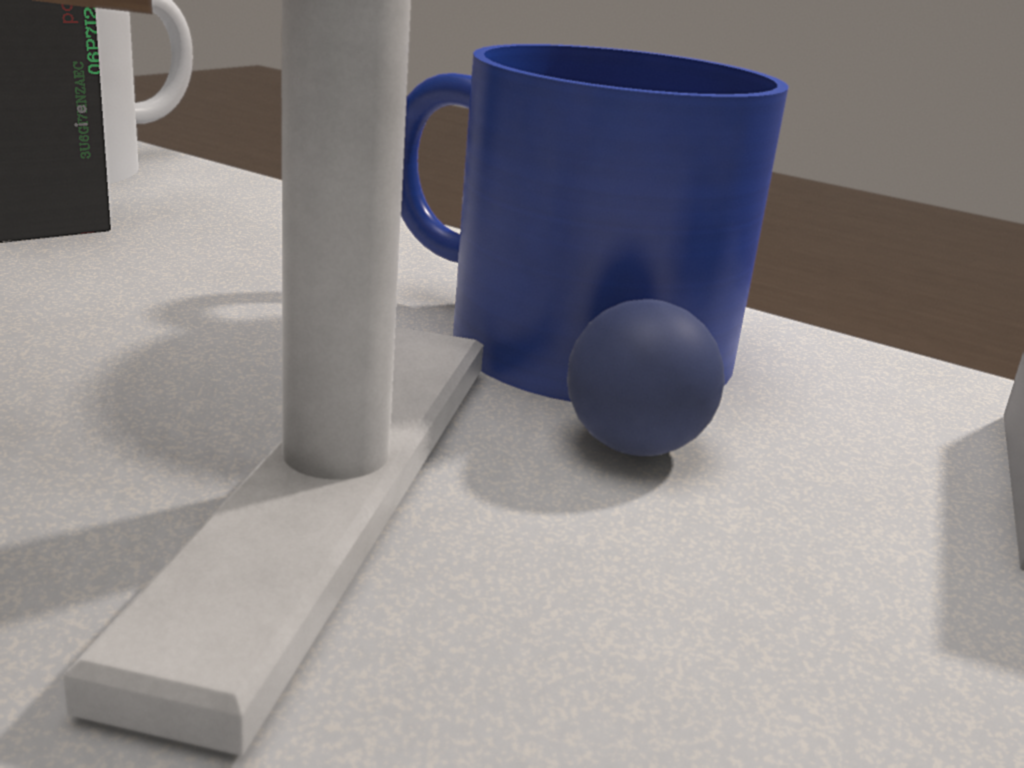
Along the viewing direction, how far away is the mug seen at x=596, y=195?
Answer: 27.2 centimeters
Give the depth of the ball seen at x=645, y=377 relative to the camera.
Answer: 24.7 centimeters
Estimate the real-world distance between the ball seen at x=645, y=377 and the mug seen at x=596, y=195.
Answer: 5.5 centimeters
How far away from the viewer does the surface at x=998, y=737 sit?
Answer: 18.5 centimeters
